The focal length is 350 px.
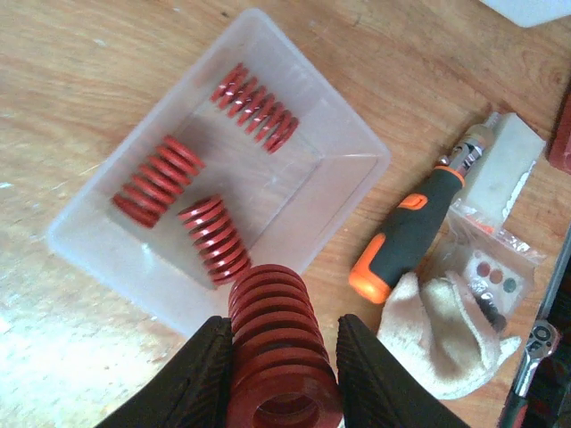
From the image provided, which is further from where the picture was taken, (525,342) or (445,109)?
(525,342)

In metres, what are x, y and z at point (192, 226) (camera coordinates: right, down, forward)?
(-0.054, 0.008, 0.207)

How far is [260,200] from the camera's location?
9.70 inches

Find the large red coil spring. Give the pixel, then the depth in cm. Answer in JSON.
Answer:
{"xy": [278, 358], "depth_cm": 8.3}

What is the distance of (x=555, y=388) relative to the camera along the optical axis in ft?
1.20

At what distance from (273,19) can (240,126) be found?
0.08 metres

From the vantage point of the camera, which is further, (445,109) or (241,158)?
(445,109)

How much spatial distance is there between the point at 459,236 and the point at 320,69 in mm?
170

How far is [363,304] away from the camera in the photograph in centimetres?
28.6

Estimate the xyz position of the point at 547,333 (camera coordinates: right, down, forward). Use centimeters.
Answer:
(27.8, 12.8, 35.9)

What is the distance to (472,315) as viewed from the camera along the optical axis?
0.24m

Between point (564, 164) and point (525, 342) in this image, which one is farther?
point (525, 342)

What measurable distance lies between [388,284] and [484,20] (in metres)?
0.23

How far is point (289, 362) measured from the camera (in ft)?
0.27

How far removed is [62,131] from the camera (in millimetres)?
205

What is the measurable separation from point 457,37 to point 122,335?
33.9 centimetres

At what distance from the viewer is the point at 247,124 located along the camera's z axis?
0.23 meters

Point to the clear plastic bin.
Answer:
[379, 162]

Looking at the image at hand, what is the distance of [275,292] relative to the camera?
0.368 feet
